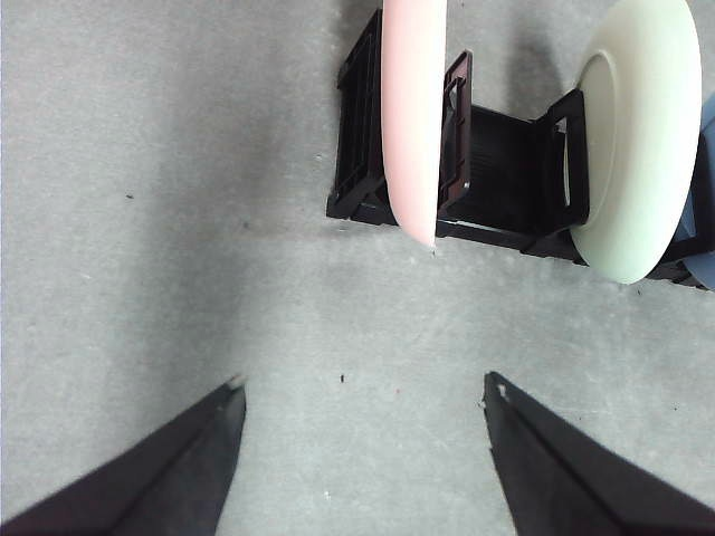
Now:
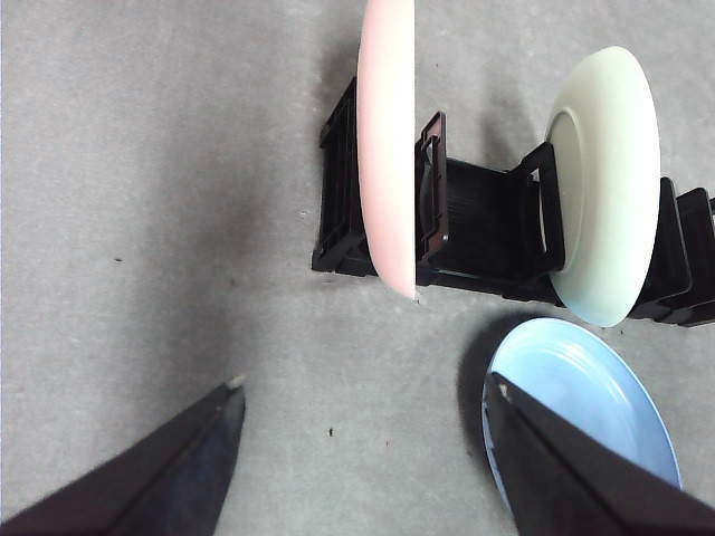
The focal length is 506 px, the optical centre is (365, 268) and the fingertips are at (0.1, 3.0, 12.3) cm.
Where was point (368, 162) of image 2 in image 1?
[390, 102]
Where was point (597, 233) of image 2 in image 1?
[627, 185]
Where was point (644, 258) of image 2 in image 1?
[674, 213]
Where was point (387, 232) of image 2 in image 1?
[407, 179]
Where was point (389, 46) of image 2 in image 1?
out of view
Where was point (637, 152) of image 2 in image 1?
[677, 96]
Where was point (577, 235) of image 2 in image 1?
[604, 187]
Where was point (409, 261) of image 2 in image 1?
[429, 211]
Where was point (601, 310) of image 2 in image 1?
[624, 266]
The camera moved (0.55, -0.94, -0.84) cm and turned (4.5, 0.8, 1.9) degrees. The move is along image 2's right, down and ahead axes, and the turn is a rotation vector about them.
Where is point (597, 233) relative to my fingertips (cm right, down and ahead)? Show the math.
In image 1: (627, 185)
Lens distortion: small
Without the rotation = (627, 185) rotated by (-4.5, -0.8, -1.9) degrees = (613, 217)
Shift in x = 613 − 597 = 16 px
Pixels from centre = 613 − 365 = 248 px
Depth = (focal length × move right − pixels from centre × move ahead) ÷ shift = (506 × 0.55 − 248 × (-0.84)) ÷ 16 = (278.3 − (-208.32)) ÷ 16 = 486.62 ÷ 16 = 30.4 cm
Right of the camera = (x − centre x) × depth ÷ focal length = (597 − 365) × 30.4 ÷ 506 = 13.9 cm
Down from the camera = (y − centre y) × depth ÷ focal length = (233 − 268) × 30.4 ÷ 506 = -2.1 cm
Offset = (right, down, depth) − fingertips = (13.9, -2.1, 30.4) − (0.1, 3.0, 12.3) = (13.8, -5.1, 18.1) cm
Between the fingers? no
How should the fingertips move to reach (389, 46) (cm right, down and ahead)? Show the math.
In image 1: out of view, so can't triangulate
Depth ≈ 23.4 cm
Right of the camera = (x − centre x) × depth ÷ focal length = (389 − 365) × 23.4 ÷ 506 = 1.1 cm
Down from the camera = (y − centre y) × depth ÷ focal length = (46 − 268) × 23.4 ÷ 506 = -10.3 cm
Offset = (right, down, depth) − fingertips = (1.1, -10.3, 23.4) − (0.1, 3.0, 12.3) = (1.0, -13.3, 11.1) cm
Between the fingers? no
